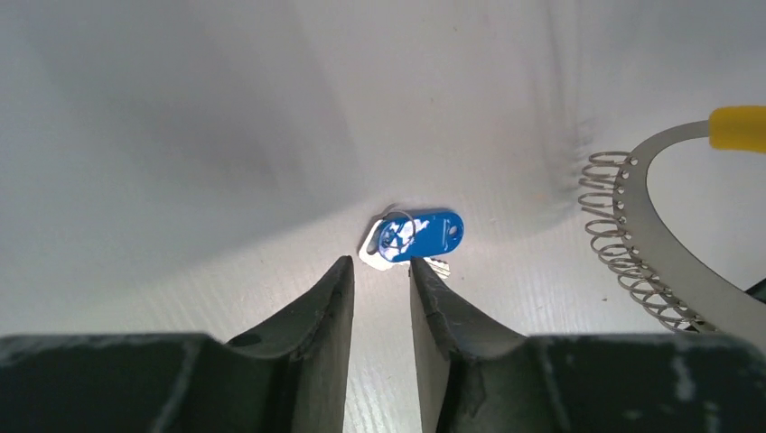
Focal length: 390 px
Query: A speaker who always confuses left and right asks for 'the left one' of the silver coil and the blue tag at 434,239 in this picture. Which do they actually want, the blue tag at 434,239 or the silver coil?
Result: the silver coil
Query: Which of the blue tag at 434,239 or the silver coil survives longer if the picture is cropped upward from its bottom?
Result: the blue tag
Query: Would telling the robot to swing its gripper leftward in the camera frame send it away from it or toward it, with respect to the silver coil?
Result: away from it
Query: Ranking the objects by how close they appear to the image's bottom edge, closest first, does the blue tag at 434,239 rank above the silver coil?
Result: no
